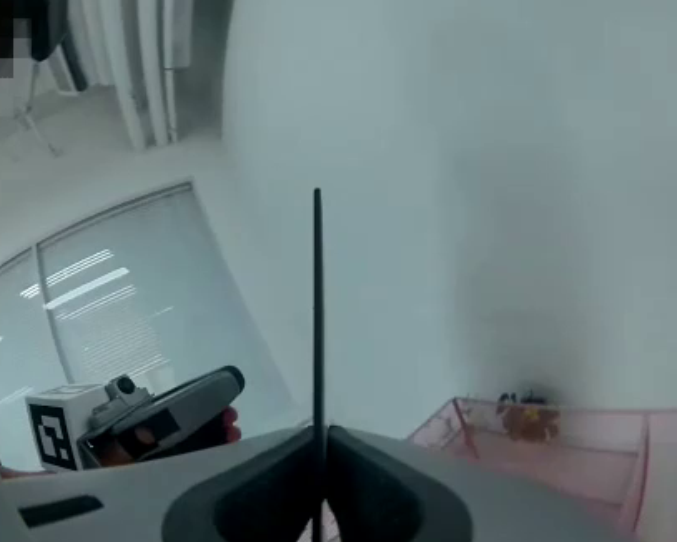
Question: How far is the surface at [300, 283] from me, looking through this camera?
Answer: 113.2cm.

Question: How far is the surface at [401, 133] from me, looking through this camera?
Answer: 50.9cm.

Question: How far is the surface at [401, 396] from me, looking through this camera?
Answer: 73.9cm.

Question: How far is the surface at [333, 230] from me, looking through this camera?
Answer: 83.5cm.

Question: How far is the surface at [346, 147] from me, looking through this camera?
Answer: 65.6cm.

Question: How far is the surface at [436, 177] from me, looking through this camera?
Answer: 48.2cm.

